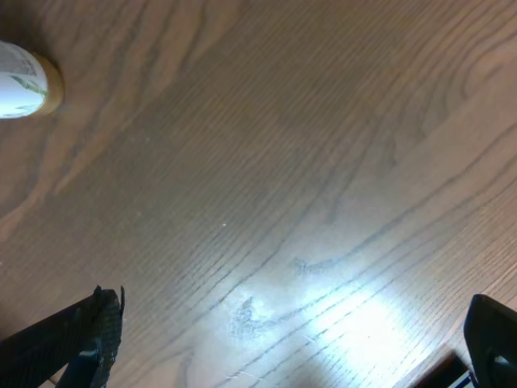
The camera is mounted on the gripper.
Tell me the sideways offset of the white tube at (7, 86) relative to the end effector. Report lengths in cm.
Left 16.6 centimetres
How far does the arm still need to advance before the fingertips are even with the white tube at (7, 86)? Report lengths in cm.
~13.5 centimetres
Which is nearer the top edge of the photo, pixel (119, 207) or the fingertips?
Pixel (119, 207)
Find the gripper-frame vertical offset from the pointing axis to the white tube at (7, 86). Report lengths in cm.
Up 4.4 centimetres
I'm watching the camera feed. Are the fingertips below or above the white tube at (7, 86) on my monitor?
Below
